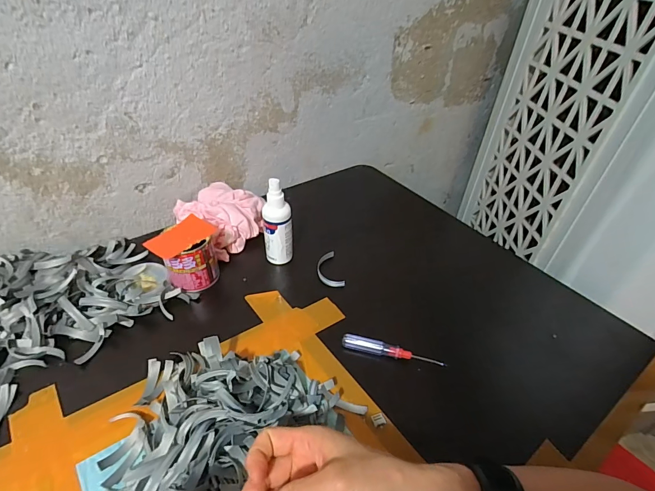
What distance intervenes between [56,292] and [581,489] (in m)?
0.564

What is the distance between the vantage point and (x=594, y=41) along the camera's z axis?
0.578 m

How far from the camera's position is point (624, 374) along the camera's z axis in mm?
471

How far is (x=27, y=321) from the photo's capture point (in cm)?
40.9

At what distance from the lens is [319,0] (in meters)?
0.564

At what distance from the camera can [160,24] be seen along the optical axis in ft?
1.511

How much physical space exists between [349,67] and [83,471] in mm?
669

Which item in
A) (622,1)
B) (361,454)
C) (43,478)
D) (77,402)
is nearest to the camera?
(361,454)

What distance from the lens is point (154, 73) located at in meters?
0.482

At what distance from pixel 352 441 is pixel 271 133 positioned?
20.09 inches

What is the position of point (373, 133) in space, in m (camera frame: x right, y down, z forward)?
(0.097, -0.233, 0.778)

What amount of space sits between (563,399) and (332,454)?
0.432 meters

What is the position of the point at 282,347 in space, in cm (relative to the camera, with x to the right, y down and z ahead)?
(-5.4, 12.3, 42.3)

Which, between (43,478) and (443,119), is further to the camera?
(443,119)

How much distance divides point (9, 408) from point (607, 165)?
0.812 meters

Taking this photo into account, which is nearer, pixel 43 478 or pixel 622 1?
pixel 43 478

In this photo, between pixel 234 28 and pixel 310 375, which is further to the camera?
pixel 234 28

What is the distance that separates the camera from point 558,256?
0.651m

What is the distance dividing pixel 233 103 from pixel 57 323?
381mm

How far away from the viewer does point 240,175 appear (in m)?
0.636

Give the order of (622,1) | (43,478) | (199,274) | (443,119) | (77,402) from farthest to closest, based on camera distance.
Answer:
(443,119), (622,1), (199,274), (77,402), (43,478)

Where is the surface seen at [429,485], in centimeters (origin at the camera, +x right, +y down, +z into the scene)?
(7.4, 17.3, 24.7)

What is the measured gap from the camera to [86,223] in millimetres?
521
